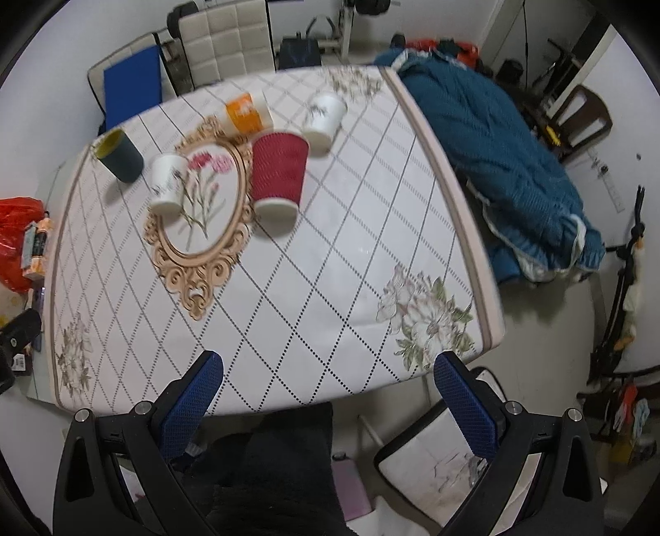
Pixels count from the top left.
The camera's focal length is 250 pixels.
Tell me the distance between the camera and point (457, 308). Tell me briefly. -> Looking through the camera, point (457, 308) is about 0.348m away.
Tell me the distance between the camera and the blue quilt near (503, 161). Answer in a sentence. -> Looking through the camera, the blue quilt near (503, 161) is about 0.814m away.
Tell me the distance between the camera and the chair seat near (429, 458). Answer in a sentence. -> Looking through the camera, the chair seat near (429, 458) is about 0.541m away.
